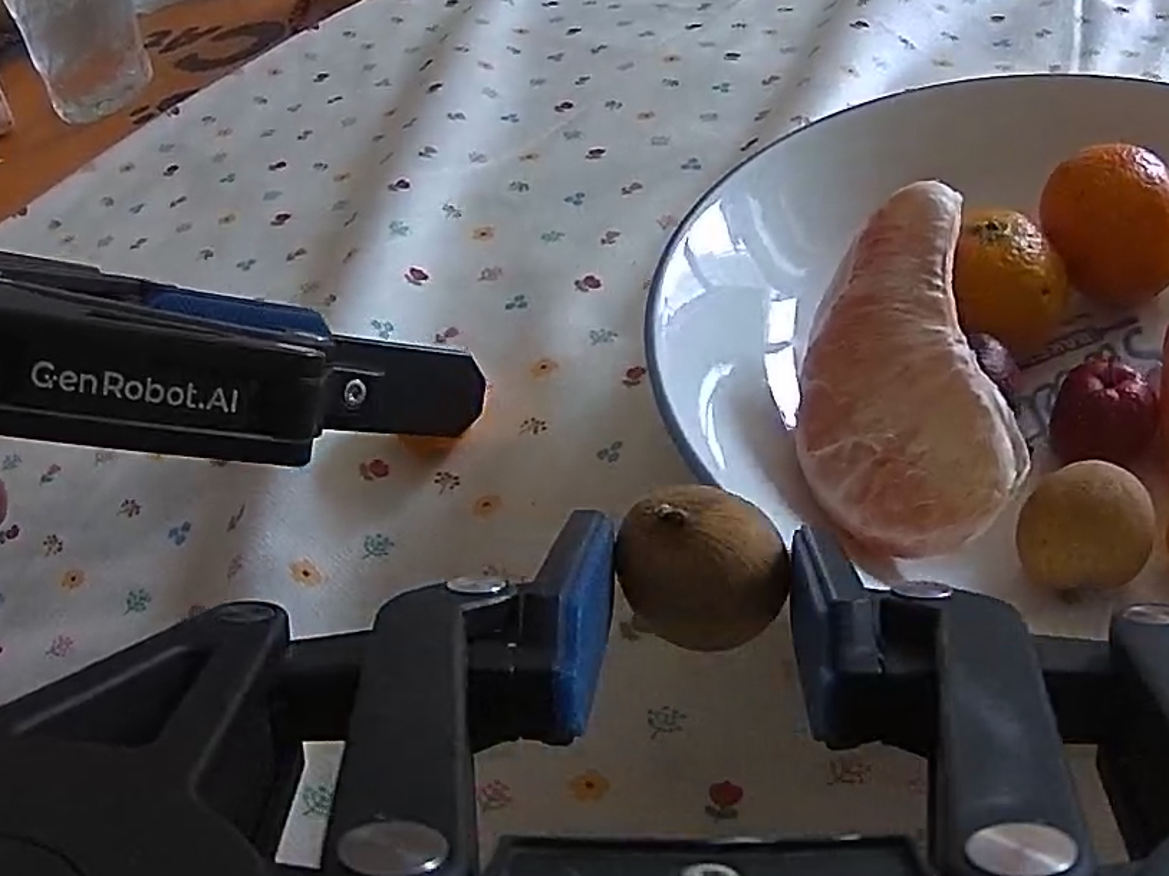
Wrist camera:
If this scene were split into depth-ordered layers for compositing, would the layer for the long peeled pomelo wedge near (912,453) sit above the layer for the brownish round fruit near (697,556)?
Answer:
no
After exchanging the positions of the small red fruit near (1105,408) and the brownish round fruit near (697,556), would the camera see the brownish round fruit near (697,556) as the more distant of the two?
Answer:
yes
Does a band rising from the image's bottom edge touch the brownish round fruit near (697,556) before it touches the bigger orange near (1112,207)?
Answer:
yes
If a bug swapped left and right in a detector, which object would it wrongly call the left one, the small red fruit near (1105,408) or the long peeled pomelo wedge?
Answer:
the small red fruit
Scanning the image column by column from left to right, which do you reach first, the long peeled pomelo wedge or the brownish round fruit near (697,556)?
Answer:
the brownish round fruit
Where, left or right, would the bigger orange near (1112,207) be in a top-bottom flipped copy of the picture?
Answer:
right
